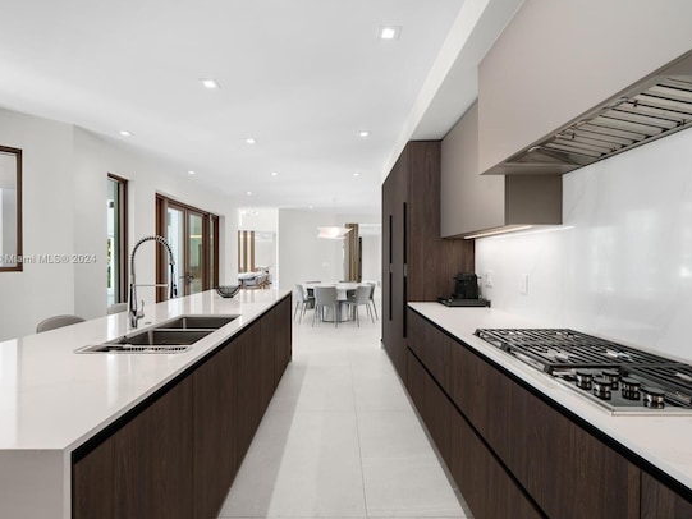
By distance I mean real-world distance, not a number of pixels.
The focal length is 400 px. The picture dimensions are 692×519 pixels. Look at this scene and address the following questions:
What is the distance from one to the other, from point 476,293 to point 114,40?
10.6ft

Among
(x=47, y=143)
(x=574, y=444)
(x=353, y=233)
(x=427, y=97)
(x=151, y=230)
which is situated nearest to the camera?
(x=574, y=444)

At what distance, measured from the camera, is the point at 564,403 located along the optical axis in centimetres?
111

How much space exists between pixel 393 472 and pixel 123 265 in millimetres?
4553

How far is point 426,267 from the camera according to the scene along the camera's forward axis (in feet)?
12.4

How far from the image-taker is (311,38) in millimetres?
2568

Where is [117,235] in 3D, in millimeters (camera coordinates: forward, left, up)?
(5414, 3104, 321)

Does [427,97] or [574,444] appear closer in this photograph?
[574,444]

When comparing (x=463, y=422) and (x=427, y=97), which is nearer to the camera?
(x=463, y=422)

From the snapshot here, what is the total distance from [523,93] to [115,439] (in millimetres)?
1886

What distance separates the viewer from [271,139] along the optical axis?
4.79 meters

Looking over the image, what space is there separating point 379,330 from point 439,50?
542 cm

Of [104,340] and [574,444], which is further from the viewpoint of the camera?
[104,340]

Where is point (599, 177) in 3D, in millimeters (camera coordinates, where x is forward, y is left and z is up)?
(1966, -1229, 401)

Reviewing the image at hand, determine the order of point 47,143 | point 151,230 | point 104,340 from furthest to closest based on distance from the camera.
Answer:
point 151,230, point 47,143, point 104,340

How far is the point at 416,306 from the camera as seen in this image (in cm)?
340

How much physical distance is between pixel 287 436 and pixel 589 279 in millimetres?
2199

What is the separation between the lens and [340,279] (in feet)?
41.7

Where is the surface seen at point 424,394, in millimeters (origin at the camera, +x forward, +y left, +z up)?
(2942, -569, -985)

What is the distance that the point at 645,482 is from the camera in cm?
84

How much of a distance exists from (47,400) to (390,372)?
383 centimetres

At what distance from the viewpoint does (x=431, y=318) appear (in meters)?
2.69

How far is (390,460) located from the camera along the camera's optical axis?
8.43 ft
